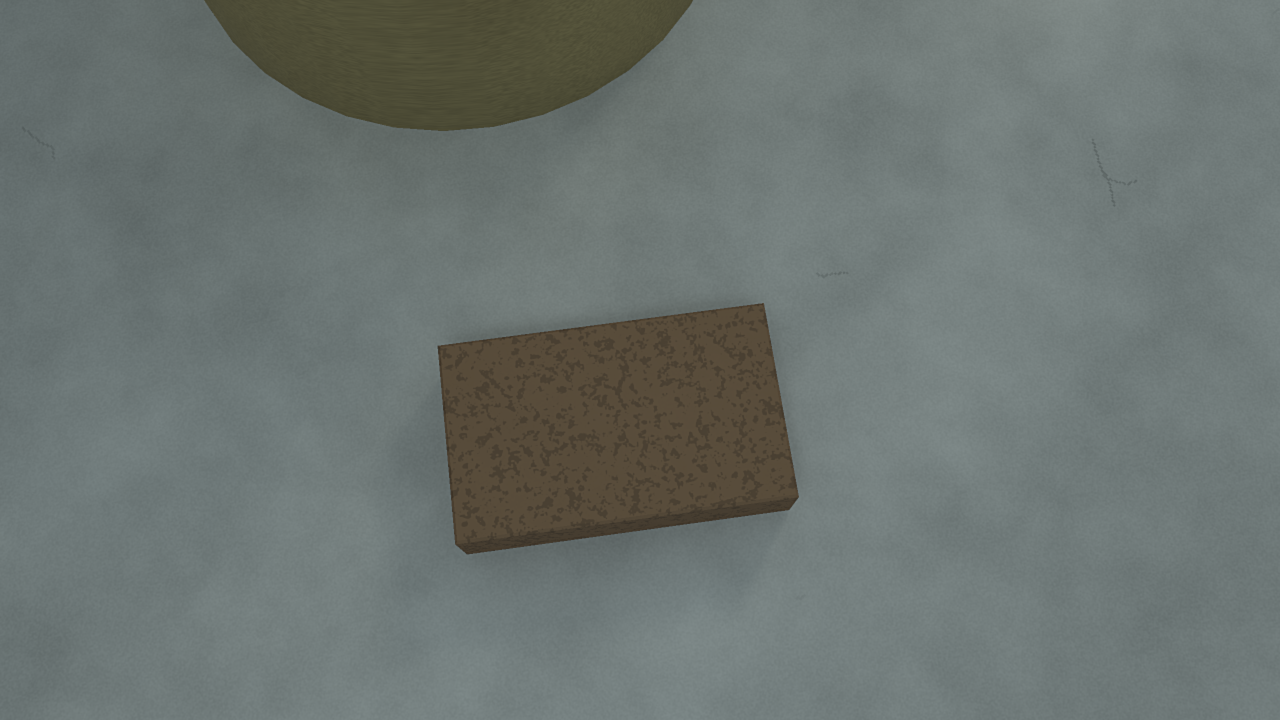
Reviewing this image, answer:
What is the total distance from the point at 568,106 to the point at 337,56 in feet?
0.260

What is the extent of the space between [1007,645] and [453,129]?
0.239 m

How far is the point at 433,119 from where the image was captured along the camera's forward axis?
1.214ft

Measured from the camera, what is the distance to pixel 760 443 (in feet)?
1.055

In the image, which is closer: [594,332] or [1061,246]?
[594,332]

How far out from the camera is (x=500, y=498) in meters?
0.317

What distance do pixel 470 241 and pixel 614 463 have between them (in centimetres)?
9.5

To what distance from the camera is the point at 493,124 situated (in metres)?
0.377

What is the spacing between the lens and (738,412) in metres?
0.324

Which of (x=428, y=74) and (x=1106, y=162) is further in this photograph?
(x=1106, y=162)

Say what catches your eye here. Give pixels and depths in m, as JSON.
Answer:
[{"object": "box", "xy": [614, 429], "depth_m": 0.323}]

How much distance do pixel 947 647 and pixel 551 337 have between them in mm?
147

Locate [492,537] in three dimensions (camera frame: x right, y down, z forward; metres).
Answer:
(-0.041, 0.050, 0.314)

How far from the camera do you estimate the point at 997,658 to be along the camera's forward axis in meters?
0.327

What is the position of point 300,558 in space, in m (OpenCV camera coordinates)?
(-0.102, 0.059, 0.336)

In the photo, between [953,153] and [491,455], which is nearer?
[491,455]

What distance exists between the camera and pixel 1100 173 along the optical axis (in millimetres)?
373

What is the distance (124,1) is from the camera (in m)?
0.393
